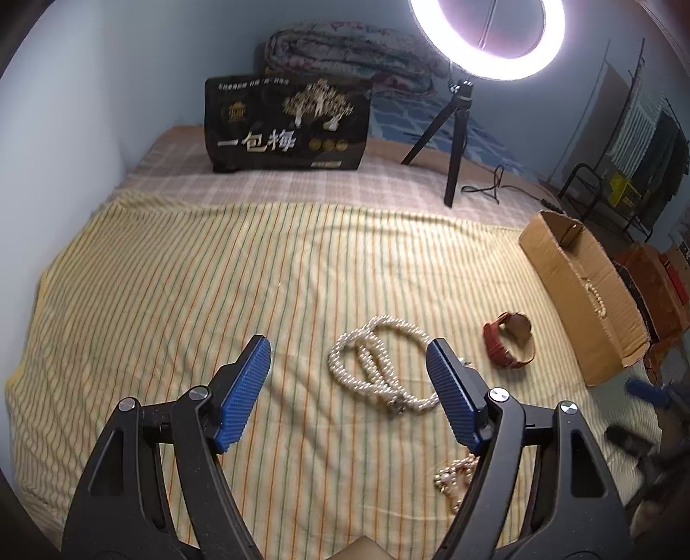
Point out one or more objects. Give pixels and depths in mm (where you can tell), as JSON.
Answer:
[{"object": "folded quilt", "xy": [345, 52], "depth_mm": 768}, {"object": "clothes rack", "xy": [638, 142]}, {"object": "red-brown bracelet", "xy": [509, 340]}, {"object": "white pearl necklace", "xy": [380, 362]}, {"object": "wall", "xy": [86, 108]}, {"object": "small bead strand", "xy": [453, 478]}]

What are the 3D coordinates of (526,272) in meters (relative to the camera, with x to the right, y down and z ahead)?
(0.251, 0.001, 0.309)

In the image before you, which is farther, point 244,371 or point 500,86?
point 500,86

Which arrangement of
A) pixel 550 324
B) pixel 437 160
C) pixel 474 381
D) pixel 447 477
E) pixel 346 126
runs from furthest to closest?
pixel 437 160, pixel 346 126, pixel 550 324, pixel 447 477, pixel 474 381

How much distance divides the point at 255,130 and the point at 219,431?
36.3cm

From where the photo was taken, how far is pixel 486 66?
0.253m

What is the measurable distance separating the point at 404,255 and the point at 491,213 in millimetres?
230

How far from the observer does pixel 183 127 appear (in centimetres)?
41.8

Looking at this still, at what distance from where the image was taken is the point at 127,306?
0.184 metres

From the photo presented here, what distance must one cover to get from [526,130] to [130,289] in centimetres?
217.5

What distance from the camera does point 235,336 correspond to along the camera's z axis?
197mm

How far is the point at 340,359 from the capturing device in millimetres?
203

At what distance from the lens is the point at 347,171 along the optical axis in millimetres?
395

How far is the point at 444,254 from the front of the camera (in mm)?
300

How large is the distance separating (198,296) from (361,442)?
0.591 ft

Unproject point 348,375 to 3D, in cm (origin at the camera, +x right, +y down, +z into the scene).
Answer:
(0.2, 7.9, 19.1)

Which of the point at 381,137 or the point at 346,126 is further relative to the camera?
the point at 381,137

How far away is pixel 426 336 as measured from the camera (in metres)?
0.224
